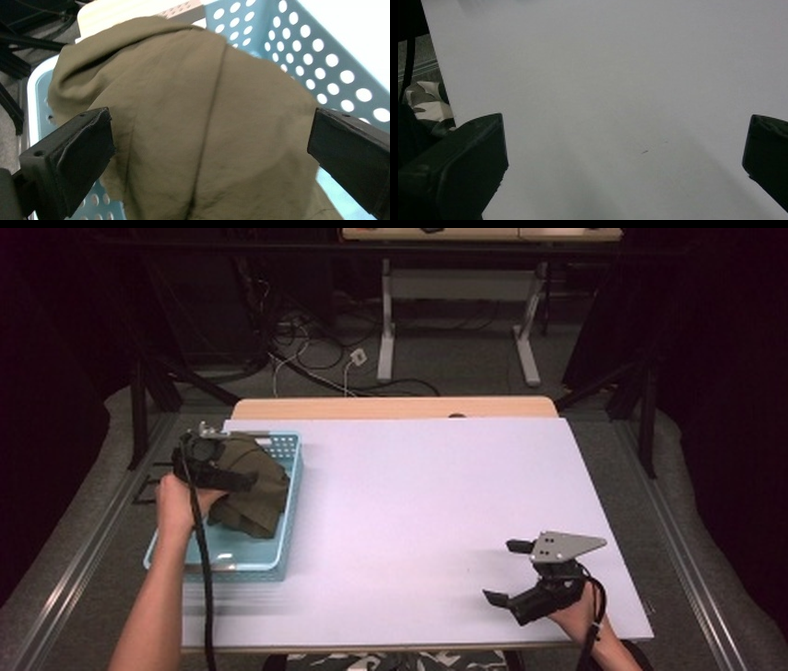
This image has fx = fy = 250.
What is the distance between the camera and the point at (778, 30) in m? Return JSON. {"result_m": 0.264}
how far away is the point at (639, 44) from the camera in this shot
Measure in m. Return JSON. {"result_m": 0.267}
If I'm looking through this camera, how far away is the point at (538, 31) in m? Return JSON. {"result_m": 0.298}
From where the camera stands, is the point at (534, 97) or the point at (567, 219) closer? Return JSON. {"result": "point at (567, 219)"}
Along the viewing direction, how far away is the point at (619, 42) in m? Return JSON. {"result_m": 0.272}
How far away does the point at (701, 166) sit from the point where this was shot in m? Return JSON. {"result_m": 0.173}
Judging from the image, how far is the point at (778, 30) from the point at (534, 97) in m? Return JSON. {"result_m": 0.274}
